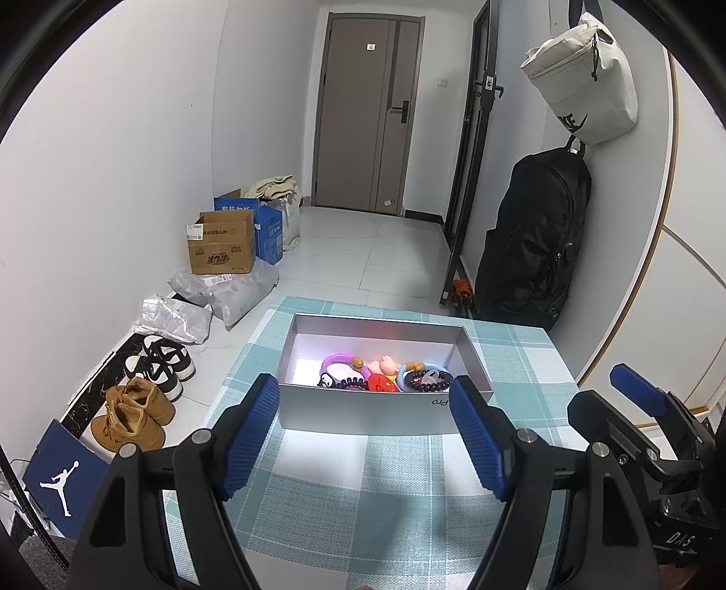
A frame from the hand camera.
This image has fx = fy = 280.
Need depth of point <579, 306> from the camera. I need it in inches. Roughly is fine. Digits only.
18
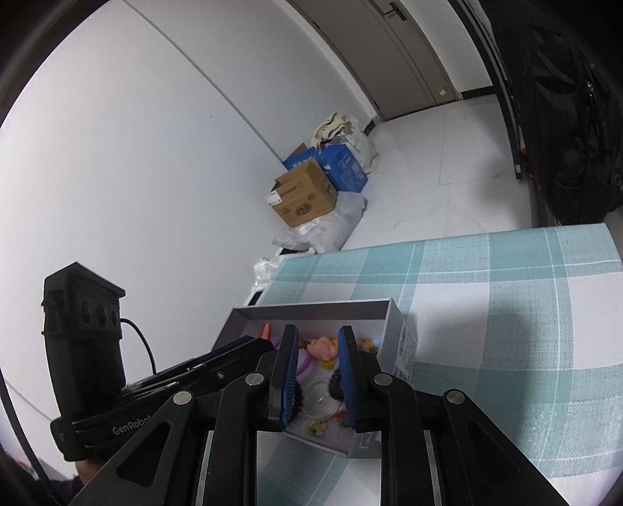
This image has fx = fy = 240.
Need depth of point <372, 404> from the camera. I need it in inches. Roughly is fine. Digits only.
3
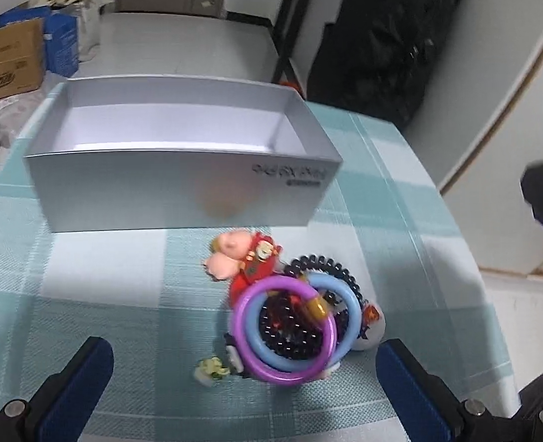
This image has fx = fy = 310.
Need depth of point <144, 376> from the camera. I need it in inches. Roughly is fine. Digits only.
5
